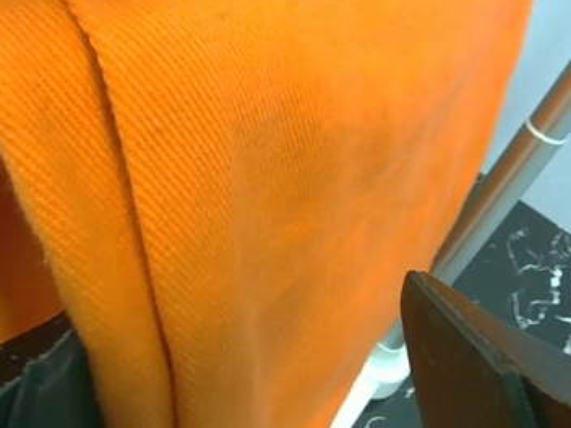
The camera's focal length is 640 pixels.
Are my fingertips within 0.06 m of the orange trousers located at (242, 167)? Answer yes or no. Yes.
